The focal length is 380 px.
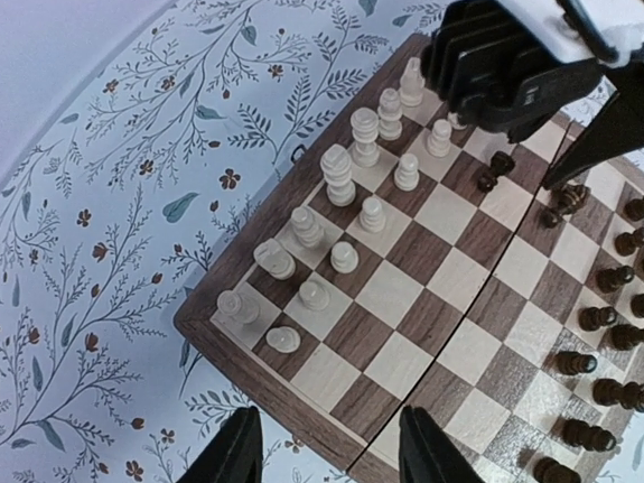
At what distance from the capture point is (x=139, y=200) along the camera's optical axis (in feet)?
0.943

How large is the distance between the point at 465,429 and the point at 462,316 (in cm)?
6.7

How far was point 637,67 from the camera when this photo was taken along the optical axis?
0.319 ft

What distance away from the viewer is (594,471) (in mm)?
169

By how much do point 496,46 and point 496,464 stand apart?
0.215 m

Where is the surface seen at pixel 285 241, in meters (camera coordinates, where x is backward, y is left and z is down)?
(-0.236, 0.023, 0.000)

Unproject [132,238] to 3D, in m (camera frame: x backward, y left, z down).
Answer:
(-0.279, 0.150, -0.002)

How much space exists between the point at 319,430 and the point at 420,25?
1.101ft

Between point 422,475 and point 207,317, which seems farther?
point 207,317

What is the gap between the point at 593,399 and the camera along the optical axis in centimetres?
18.2

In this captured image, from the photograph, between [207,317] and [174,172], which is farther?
[174,172]

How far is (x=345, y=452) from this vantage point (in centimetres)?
19.5

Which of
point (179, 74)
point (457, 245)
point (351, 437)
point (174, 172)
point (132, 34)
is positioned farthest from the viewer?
point (132, 34)

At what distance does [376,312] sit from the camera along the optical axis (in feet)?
0.710

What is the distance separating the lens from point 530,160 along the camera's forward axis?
0.751 ft

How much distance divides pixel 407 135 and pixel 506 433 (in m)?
0.200

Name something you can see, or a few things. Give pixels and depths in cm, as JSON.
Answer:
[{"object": "board", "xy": [391, 293], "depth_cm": 21.8}]

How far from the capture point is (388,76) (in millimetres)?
261
